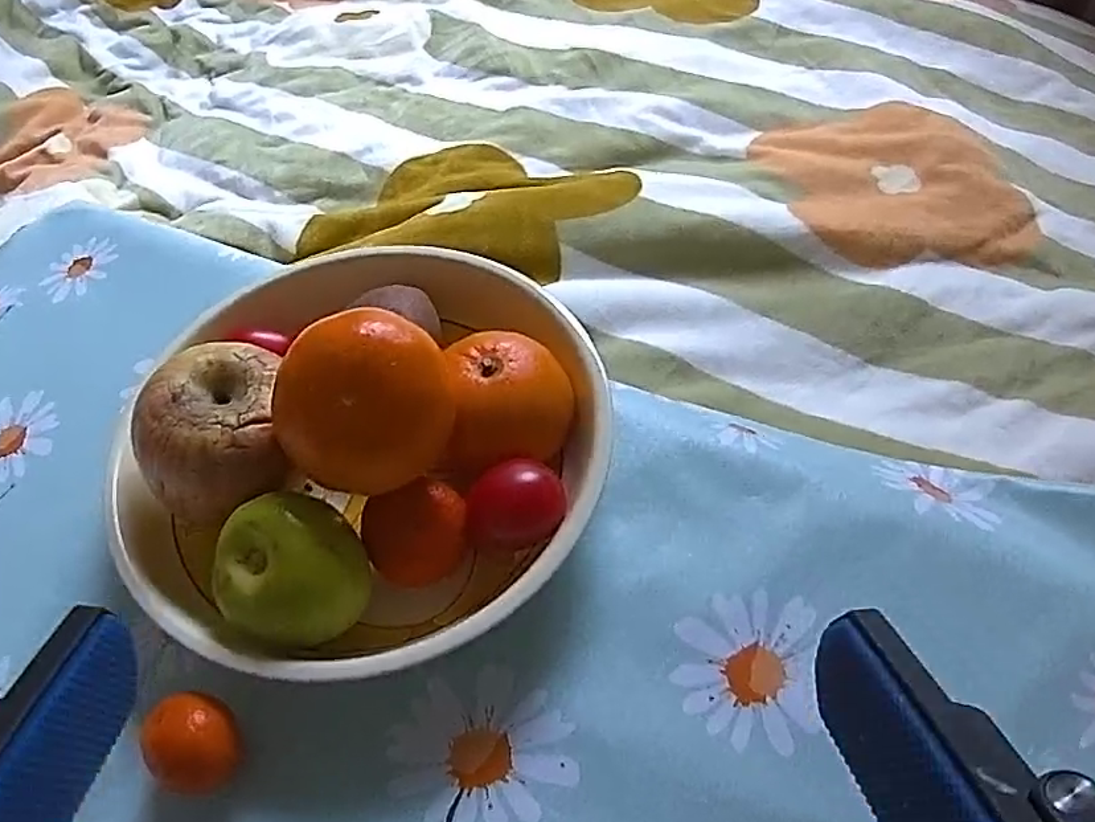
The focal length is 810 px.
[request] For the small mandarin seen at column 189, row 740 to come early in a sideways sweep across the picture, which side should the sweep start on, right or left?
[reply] left
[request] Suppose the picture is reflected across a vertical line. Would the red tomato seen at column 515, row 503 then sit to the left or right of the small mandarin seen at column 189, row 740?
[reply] left
